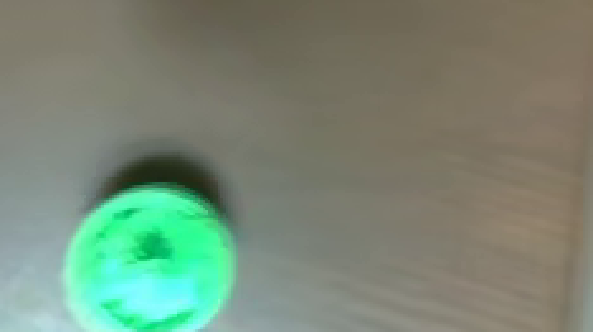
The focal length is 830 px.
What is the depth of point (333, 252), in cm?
30.4
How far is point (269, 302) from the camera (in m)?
0.30
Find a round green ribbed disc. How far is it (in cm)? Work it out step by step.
Position in the image: (153, 252)
Endpoints: (67, 267), (234, 267)
Size in pixels = 234 - 67 = 167 px
Physical size ≈ 5.5 cm
Depth = focal length × physical size / size in pixels = 830 × 5.5 / 167 = 27.3 cm
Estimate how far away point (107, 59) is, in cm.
29.6
